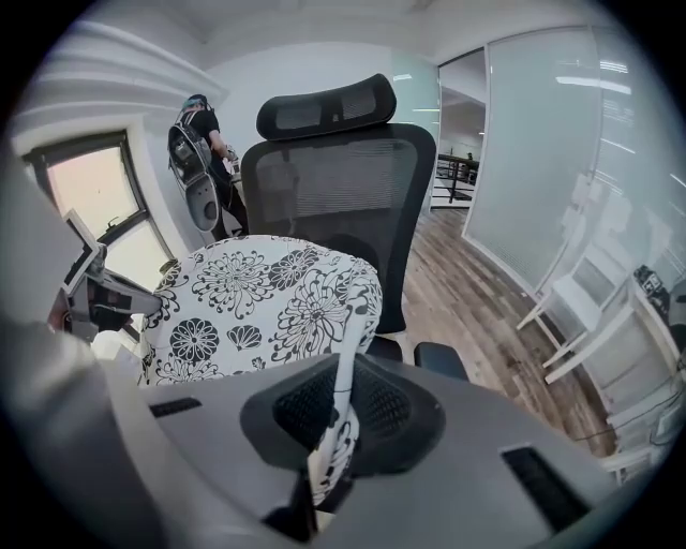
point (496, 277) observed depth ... 47.8 in
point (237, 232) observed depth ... 84.7 in
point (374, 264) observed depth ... 14.9 in
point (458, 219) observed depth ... 88.9 in
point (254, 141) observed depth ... 57.9 in
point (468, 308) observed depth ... 39.7 in
